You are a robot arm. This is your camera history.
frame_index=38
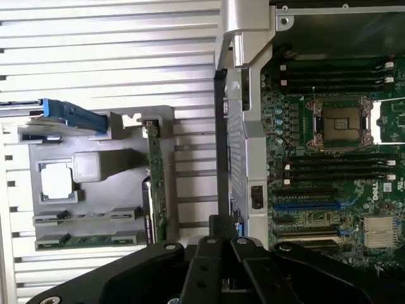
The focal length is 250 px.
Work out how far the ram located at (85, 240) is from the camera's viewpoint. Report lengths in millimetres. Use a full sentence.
The distance between the camera and the ram located at (85, 240) comes out to 366 mm.
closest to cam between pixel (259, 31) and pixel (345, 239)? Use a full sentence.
Between pixel (259, 31) and pixel (345, 239), the one that comes first in depth is pixel (259, 31).
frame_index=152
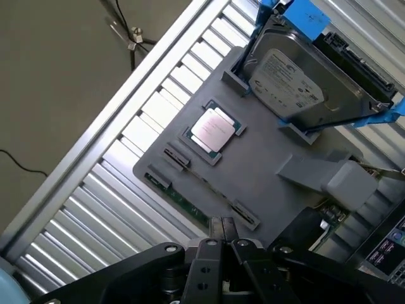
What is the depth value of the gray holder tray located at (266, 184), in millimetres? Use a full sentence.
From the viewpoint of this photo, the gray holder tray located at (266, 184) is 315 mm away.
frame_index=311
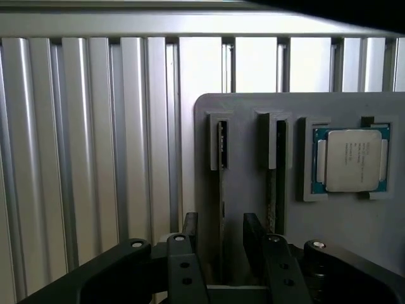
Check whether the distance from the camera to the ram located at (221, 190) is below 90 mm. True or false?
False.
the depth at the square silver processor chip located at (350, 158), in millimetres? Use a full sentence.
The square silver processor chip located at (350, 158) has a depth from the camera of 166 mm.
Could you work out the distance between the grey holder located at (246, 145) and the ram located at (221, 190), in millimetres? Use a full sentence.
From the grey holder located at (246, 145) to the ram located at (221, 190) it is 39 mm.
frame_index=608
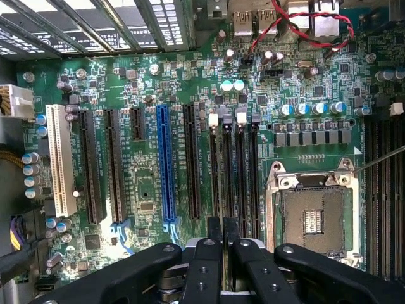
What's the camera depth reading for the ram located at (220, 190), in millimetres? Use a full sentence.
The photo places the ram located at (220, 190) at a depth of 202 mm.
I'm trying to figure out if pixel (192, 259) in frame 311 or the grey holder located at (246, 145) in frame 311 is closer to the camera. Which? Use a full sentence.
Between pixel (192, 259) in frame 311 and the grey holder located at (246, 145) in frame 311, the one more in the foreground is pixel (192, 259) in frame 311.
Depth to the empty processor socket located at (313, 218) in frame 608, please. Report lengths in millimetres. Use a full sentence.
From where the picture was taken, the empty processor socket located at (313, 218) in frame 608 is about 204 mm away.
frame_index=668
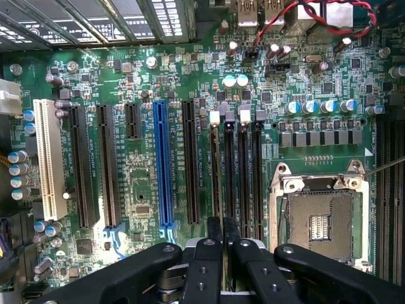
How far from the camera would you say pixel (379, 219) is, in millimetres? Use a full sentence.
Seen from the camera, pixel (379, 219) lies at a depth of 192 mm.
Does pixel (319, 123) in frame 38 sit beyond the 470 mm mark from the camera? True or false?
False.
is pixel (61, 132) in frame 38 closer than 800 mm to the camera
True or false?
True.
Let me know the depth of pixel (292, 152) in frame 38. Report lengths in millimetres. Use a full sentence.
The estimated depth of pixel (292, 152) in frame 38 from the camera is 361 mm.
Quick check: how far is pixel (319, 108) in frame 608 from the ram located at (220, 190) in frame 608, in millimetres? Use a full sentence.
Going straight from pixel (319, 108) in frame 608 to the ram located at (220, 190) in frame 608 covers 100 mm.
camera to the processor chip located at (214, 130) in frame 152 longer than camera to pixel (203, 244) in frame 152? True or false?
True.
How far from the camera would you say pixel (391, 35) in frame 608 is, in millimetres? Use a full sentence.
The distance from the camera to pixel (391, 35) in frame 608 is 197 mm.
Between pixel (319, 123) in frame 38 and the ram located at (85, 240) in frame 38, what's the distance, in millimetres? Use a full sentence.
The straight-line distance between pixel (319, 123) in frame 38 and the ram located at (85, 240) in frame 38 is 383 mm.
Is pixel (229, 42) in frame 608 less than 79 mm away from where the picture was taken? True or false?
False.
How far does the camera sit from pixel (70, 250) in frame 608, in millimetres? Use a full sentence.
The distance between the camera and pixel (70, 250) in frame 608 comes out to 208 mm.
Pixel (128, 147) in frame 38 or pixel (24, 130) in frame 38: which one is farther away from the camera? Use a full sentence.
Of pixel (128, 147) in frame 38 and pixel (24, 130) in frame 38, the more distant from the viewpoint is pixel (128, 147) in frame 38.
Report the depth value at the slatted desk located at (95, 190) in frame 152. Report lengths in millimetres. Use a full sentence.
Looking through the camera, the slatted desk located at (95, 190) in frame 152 is about 326 mm away.
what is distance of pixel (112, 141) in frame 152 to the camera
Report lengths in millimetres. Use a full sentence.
The estimated depth of pixel (112, 141) in frame 152 from the camera is 321 mm.
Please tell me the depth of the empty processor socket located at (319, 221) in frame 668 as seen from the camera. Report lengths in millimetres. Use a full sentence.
The estimated depth of the empty processor socket located at (319, 221) in frame 668 from the camera is 191 mm.
